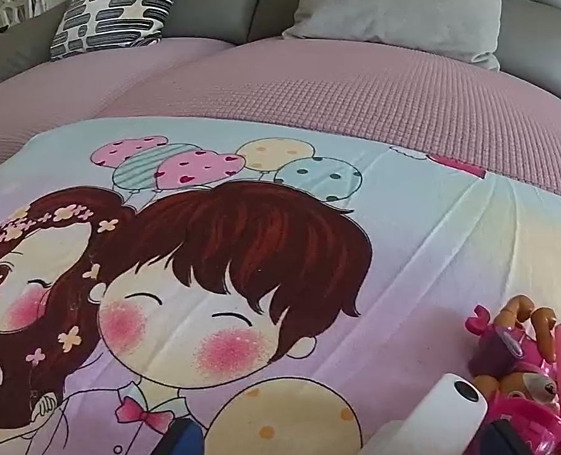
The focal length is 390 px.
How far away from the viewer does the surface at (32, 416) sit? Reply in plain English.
The depth is 5.3 inches.
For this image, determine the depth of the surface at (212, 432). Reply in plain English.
It's 5.2 inches away.
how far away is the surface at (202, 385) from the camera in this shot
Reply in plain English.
5.8 inches from the camera.
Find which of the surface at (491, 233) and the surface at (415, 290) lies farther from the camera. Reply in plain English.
The more distant is the surface at (491, 233).
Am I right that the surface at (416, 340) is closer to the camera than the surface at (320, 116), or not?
Yes.
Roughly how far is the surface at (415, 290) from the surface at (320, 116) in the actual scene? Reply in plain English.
approx 9.8 inches
